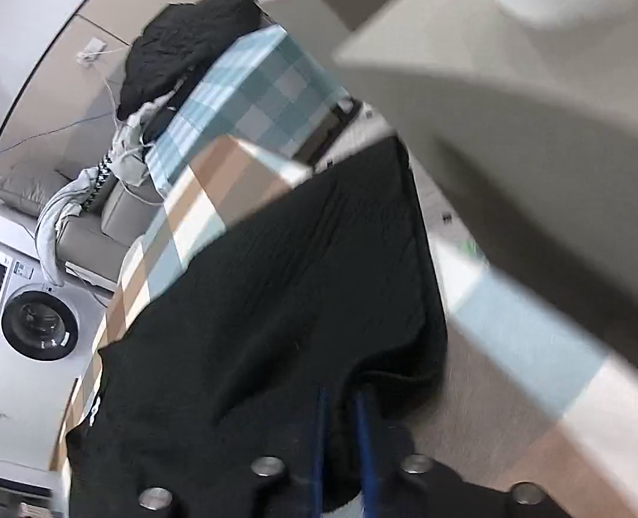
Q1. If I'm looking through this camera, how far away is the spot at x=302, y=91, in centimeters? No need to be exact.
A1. approx. 93 centimeters

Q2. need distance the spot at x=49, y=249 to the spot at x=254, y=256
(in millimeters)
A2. approx. 1517 millimeters

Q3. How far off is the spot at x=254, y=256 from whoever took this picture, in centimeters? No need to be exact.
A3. approx. 23 centimeters

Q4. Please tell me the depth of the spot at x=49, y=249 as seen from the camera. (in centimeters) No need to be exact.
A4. approx. 125 centimeters

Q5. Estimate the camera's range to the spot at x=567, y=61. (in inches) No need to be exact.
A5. approx. 4 inches

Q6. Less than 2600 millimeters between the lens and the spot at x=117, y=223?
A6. yep

